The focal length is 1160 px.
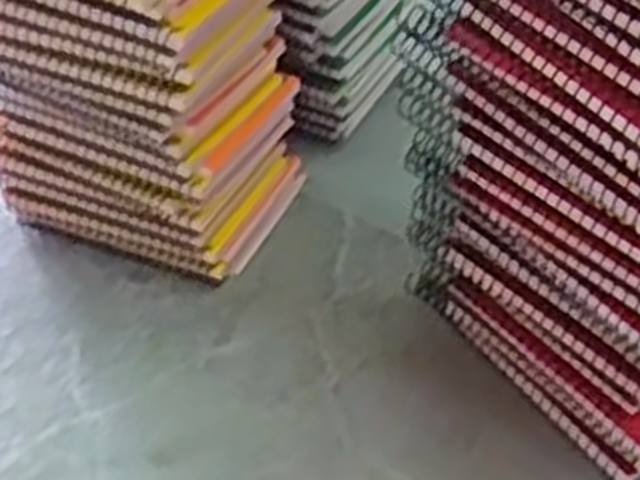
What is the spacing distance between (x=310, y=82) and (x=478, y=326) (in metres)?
0.179

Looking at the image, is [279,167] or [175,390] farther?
[279,167]

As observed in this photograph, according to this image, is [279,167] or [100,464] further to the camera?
[279,167]

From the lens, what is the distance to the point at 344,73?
25.91 inches

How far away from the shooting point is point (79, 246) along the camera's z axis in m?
0.649

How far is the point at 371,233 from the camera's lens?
64.1 centimetres

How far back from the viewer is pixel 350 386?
0.572 metres

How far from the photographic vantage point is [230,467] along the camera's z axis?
0.545 m

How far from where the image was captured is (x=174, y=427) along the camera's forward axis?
1.846ft

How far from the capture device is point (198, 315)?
60.9cm

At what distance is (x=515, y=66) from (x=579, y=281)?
0.325ft

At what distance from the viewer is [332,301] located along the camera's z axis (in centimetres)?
60.5

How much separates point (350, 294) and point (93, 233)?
0.469 ft

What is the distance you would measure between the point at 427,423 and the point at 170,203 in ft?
0.546

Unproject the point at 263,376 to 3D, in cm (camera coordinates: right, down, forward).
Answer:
(-2.6, 6.6, 57.9)

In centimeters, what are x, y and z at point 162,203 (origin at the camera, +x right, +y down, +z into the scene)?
(-7.7, -1.9, 59.2)

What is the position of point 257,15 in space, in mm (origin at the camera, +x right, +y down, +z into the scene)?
(-31, -112, 581)

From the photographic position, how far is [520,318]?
538 mm

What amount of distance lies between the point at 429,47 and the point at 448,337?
164 millimetres

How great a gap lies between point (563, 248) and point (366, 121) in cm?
23.8
